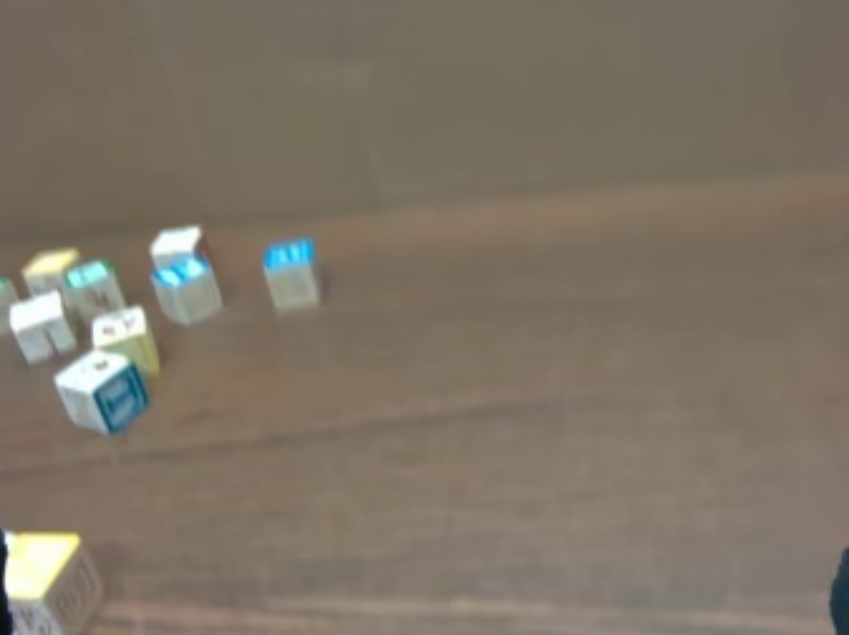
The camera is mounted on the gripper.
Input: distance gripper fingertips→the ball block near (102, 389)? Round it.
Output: 37cm
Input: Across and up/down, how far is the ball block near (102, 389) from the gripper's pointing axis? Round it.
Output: left by 18cm / down by 16cm
